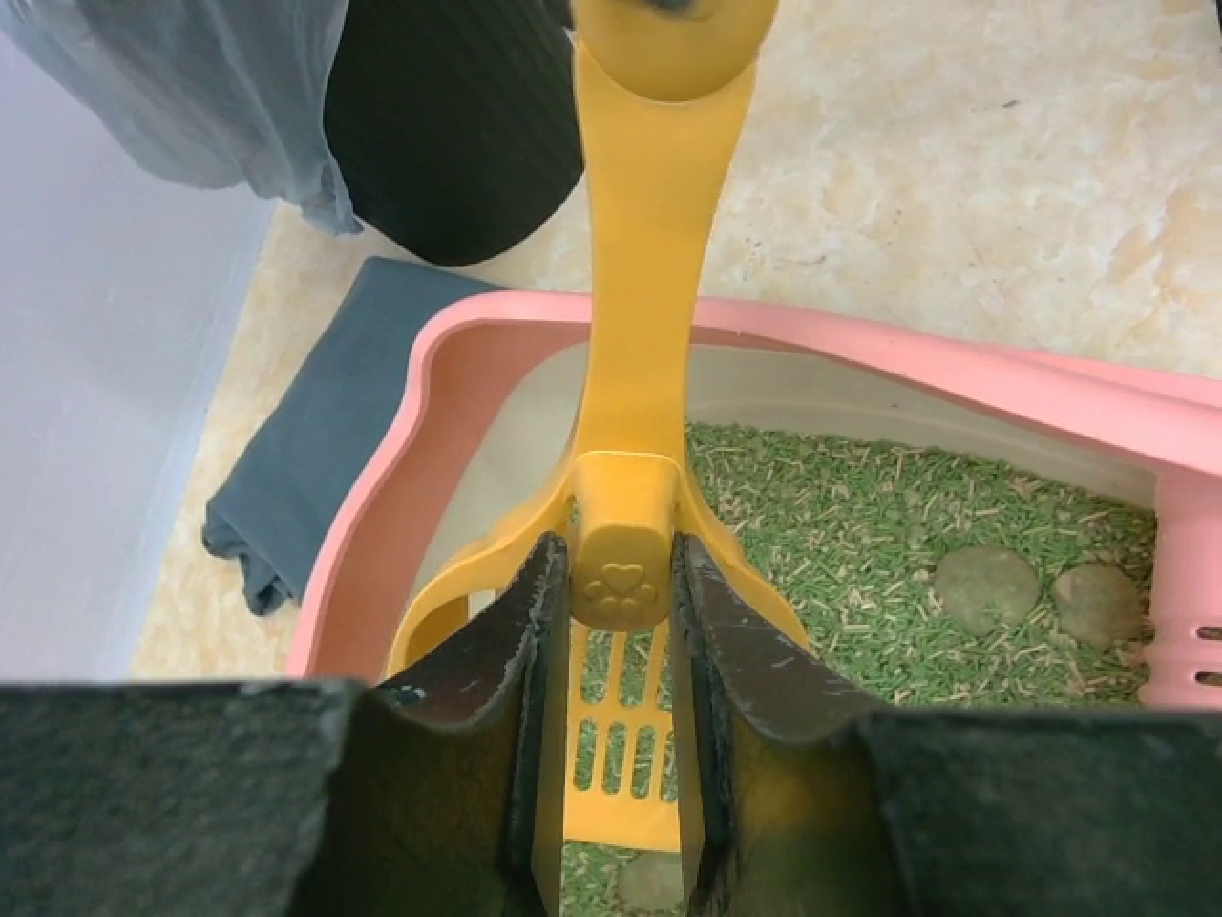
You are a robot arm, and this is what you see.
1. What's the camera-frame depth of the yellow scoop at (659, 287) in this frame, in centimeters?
It's about 13.0 centimeters away.
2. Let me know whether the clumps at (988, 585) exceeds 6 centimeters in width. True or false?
False.
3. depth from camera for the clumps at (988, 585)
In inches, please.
The clumps at (988, 585) sits about 11.1 inches away.
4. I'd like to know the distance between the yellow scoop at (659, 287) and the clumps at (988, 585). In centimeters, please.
That's roughly 21.7 centimeters.
